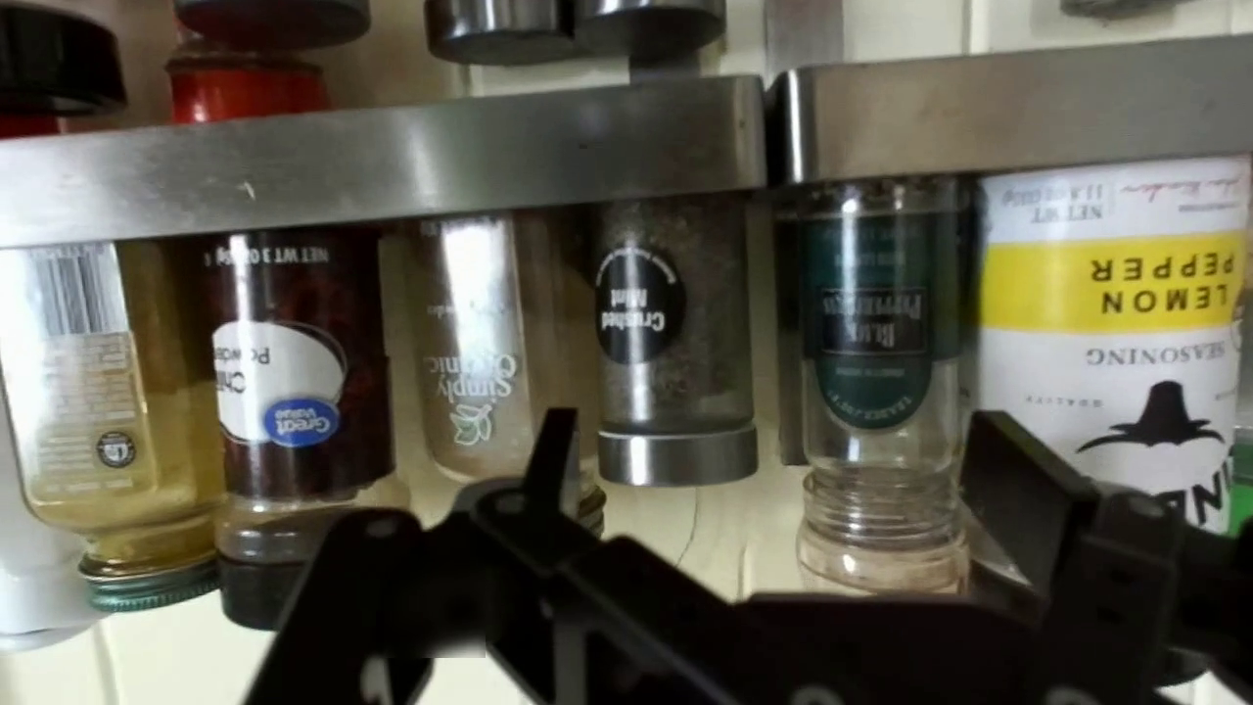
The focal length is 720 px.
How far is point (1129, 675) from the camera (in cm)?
7.3
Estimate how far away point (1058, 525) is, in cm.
12.6
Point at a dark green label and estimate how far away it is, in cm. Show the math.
Location: (881, 258)
Endpoints: (871, 216), (882, 428)
Size in the image = sqrt((882 - 871)^2 + (428 - 216)^2) = 212 px
Physical size: about 5.6 cm
Depth = focal length * physical size / size in the image = 720 * 5.6 / 212 = 19.0 cm
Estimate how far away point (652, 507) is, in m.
0.26
